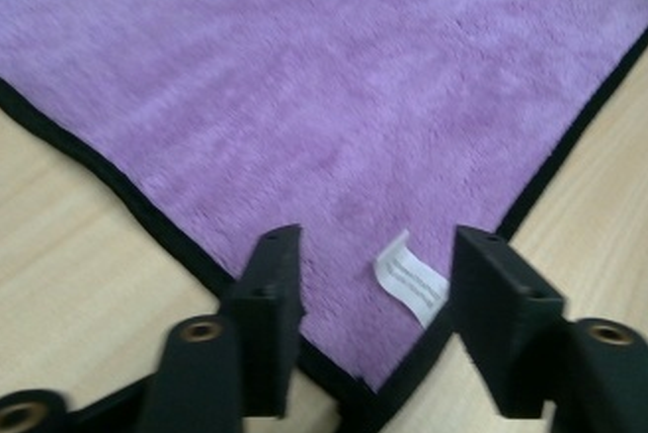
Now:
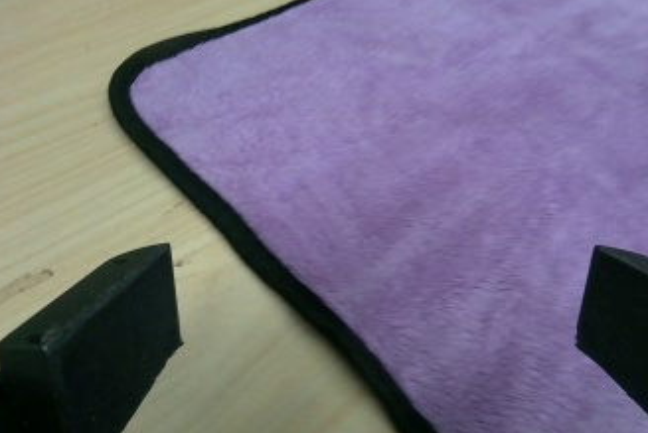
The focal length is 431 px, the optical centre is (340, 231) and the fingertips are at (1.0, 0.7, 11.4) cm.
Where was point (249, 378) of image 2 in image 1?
[14, 201]
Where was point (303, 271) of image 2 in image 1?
[65, 121]
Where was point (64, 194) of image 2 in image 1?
out of view
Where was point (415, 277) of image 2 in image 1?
[164, 120]
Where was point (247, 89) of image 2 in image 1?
out of view
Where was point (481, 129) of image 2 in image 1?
[238, 17]
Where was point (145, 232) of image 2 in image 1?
out of view
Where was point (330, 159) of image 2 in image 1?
[100, 42]
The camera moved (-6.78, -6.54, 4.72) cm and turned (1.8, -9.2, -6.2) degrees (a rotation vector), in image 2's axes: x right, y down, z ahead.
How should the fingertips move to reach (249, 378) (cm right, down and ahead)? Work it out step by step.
Same point in image 1: (14, 201)
Lens distortion: small
With the camera's turn undone = (14, 201) rotated by (-1.8, 9.2, 6.2) degrees = (116, 189)
Disparity in y = 189 - 378 = -189 px
Pixels from centre = 189 - 231 = -42 px
Depth = (focal length × move down - pixels from centre × move ahead) / disparity = (431 × (-6.54) - (-42) × 4.72) / (-189) = (-2818.74 - (-198.24)) / (-189) = -2620.5 / (-189) = 13.9 cm
Right of the camera = (x - centre x) × depth / focal length = (249 - 340) × 13.9 / 431 = -2.9 cm
Down from the camera = (y - centre y) × depth / focal length = (378 - 231) × 13.9 / 431 = 4.7 cm
From the fingertips = (right, down, depth) - fingertips = (-2.9, 4.7, 13.9) - (1.0, 0.7, 11.4) = (-3.9, 4.0, 2.5) cm
Would closing now pinch that exact spot? no
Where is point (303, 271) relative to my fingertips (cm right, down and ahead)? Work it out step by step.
Same point in image 1: (65, 121)
Lens distortion: small
With the camera's turn undone = (65, 121) rotated by (-1.8, 9.2, 6.2) degrees = (167, 121)
Disparity in y = 121 - 271 = -150 px
Pixels from centre = 121 - 231 = -110 px
Depth = (focal length × move down - pixels from centre × move ahead) / disparity = (431 × (-6.54) - (-110) × 4.72) / (-150) = (-2818.74 - (-519.2)) / (-150) = -2299.54 / (-150) = 15.3 cm
Right of the camera = (x - centre x) × depth / focal length = (303 - 340) × 15.3 / 431 = -1.3 cm
Down from the camera = (y - centre y) × depth / focal length = (271 - 231) × 15.3 / 431 = 1.4 cm
From the fingertips = (right, down, depth) - fingertips = (-1.3, 1.4, 15.3) - (1.0, 0.7, 11.4) = (-2.3, 0.7, 3.9) cm
Would closing now pinch that exact spot? no
